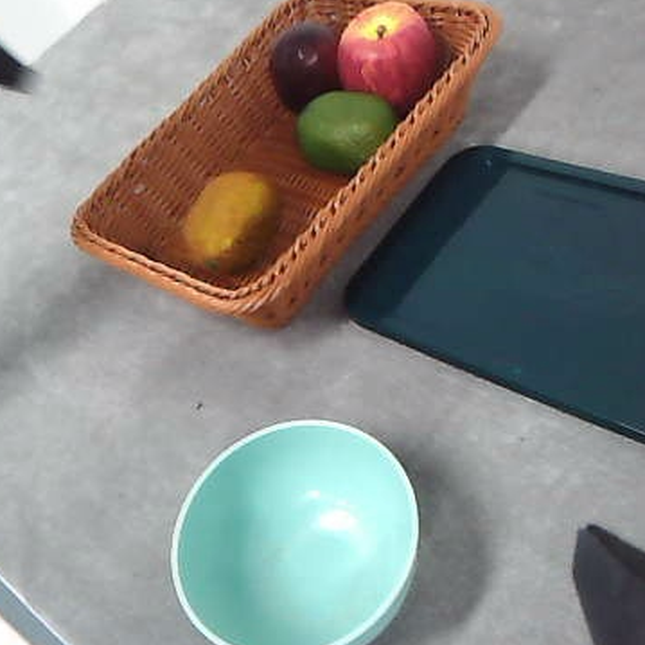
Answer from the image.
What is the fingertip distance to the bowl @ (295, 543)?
314 mm
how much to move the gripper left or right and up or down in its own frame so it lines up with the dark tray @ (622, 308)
right by 191 mm, then down by 64 mm
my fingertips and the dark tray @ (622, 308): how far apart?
382 mm
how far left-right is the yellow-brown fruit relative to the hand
left by 31 mm
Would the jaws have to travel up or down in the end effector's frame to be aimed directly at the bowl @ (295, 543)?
down
